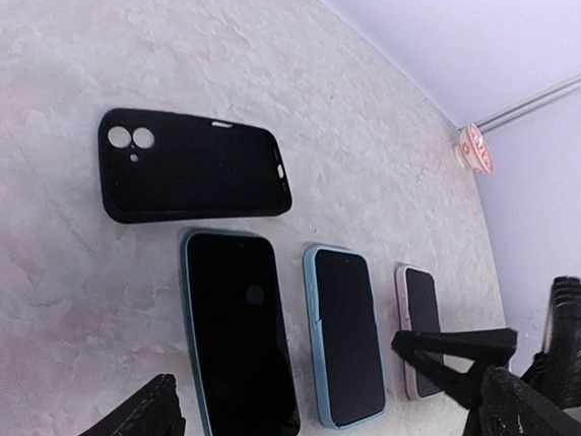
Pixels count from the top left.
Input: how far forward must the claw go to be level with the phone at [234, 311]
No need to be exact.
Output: approximately 0.11 m
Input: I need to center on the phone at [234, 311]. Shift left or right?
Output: left
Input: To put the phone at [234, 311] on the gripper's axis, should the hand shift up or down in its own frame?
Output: down
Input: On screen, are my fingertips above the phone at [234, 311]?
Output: no
